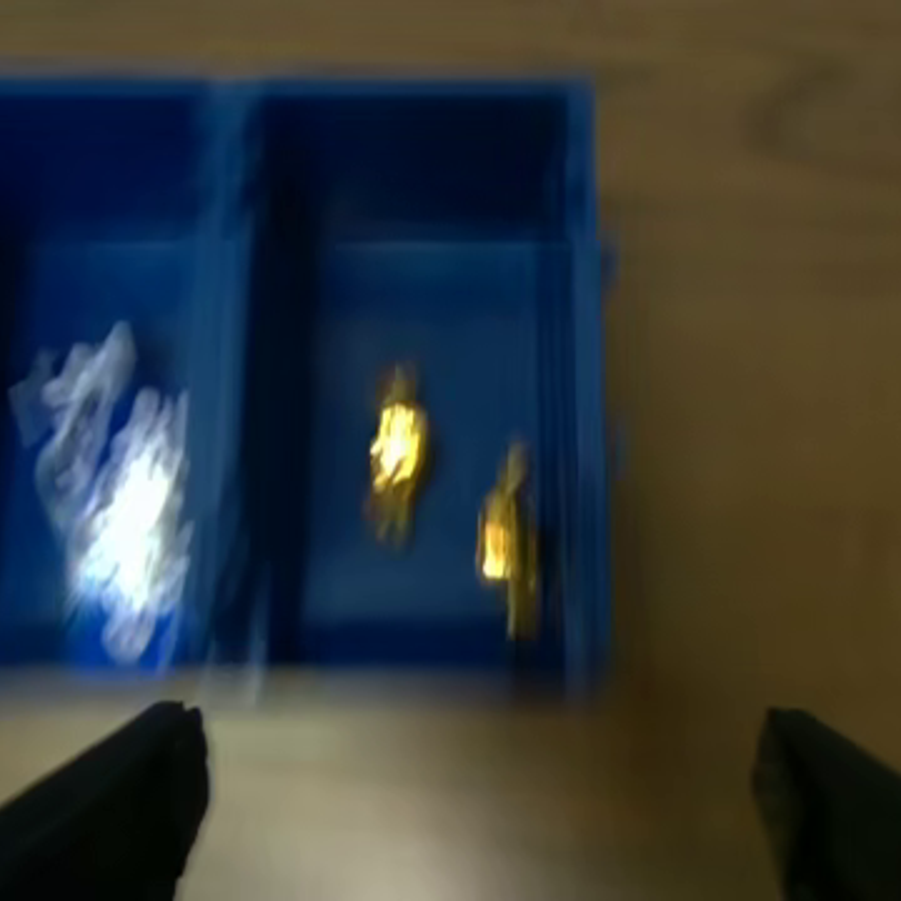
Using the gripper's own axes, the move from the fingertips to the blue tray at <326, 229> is 6.2 cm to the left, 0.8 cm up and 21.8 cm forward.
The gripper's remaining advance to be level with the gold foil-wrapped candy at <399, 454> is 17.4 cm.
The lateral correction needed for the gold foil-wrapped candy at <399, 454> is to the left.
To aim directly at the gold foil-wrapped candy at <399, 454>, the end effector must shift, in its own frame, down.
